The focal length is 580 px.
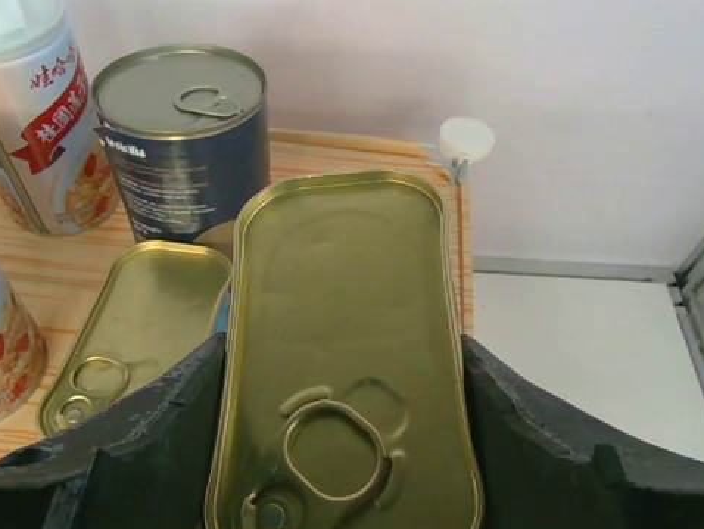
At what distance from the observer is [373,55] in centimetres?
52.2

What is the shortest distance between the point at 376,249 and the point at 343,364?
3.1cm

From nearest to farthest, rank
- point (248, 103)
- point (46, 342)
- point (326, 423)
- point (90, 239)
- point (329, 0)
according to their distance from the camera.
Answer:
1. point (326, 423)
2. point (248, 103)
3. point (46, 342)
4. point (90, 239)
5. point (329, 0)

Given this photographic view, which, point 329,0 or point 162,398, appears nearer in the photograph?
point 162,398

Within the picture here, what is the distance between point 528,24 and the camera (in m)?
0.493

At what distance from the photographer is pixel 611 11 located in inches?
18.95

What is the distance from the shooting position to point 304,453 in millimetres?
113

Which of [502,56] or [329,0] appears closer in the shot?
[329,0]

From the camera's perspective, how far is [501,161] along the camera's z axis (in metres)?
0.618

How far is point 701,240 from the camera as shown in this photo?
69.8cm

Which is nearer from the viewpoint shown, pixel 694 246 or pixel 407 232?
pixel 407 232

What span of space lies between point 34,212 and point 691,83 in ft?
1.808

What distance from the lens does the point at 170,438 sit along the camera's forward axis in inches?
3.46

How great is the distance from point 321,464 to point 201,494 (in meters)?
0.023

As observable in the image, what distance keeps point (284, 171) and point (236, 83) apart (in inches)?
4.76

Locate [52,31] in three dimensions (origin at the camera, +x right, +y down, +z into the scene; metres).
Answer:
(-0.135, -0.105, 0.259)

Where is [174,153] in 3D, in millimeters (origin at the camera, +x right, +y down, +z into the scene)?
(-72, -45, 234)

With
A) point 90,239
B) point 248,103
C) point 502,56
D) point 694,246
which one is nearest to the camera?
point 248,103

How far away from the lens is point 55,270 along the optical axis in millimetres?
316

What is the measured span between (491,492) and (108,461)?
0.226 feet

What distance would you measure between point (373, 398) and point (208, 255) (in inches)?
6.57

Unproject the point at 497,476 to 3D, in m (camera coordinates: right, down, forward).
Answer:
(0.026, 0.038, 0.101)

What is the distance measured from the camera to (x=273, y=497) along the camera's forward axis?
108mm
